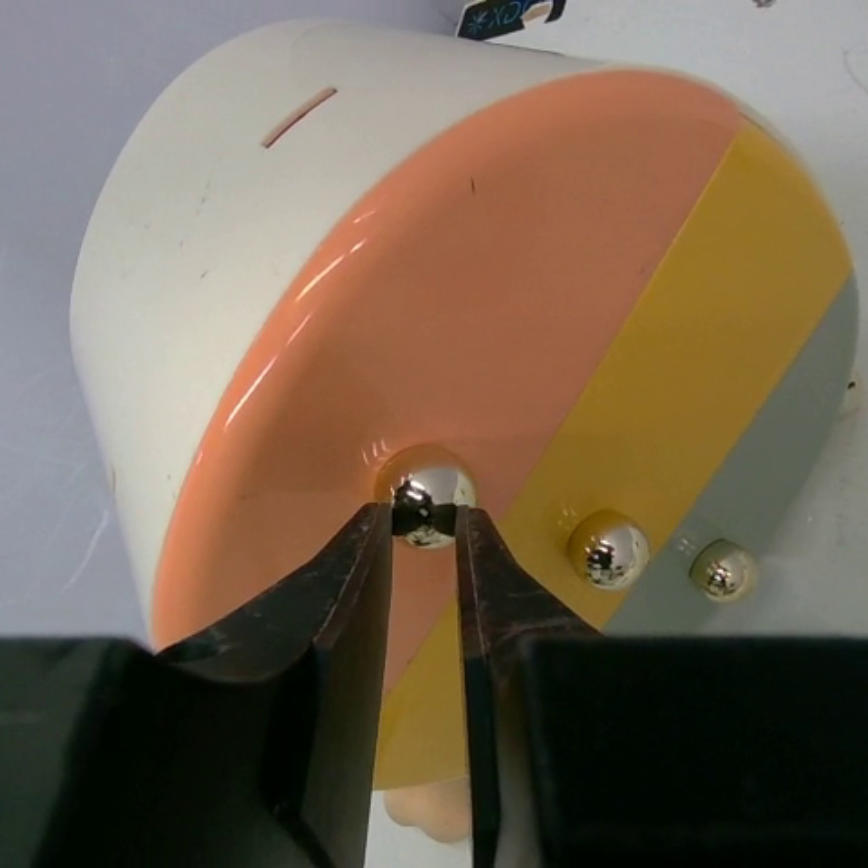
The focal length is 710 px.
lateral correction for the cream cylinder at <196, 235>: left
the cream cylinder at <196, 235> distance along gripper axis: 66 mm
